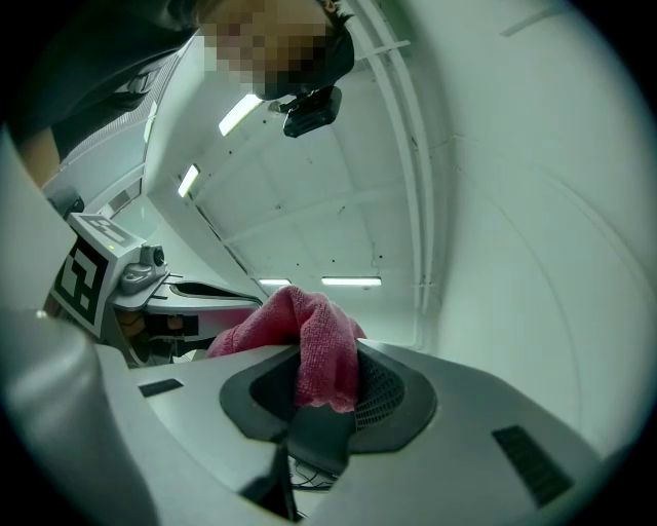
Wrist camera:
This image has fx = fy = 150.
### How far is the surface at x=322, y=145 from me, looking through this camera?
186 centimeters

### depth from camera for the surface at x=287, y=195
261 centimeters

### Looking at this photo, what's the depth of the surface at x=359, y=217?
245 centimeters

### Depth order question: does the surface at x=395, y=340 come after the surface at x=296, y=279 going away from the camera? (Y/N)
N

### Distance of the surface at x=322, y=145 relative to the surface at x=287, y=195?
108 centimeters

